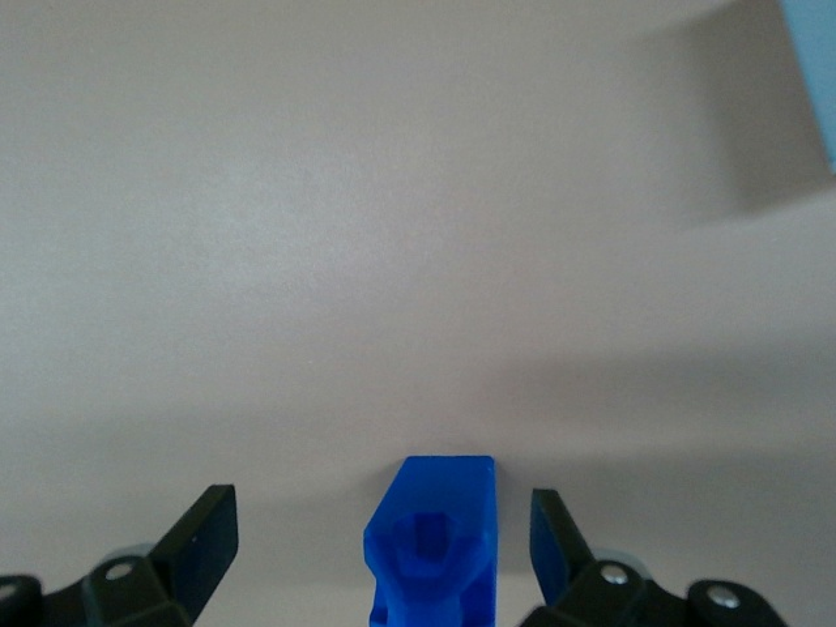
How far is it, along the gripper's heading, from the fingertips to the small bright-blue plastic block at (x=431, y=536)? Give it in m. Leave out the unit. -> 0.026
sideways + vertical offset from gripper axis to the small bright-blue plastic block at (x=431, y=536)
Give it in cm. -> right 1.2 and down 3.2
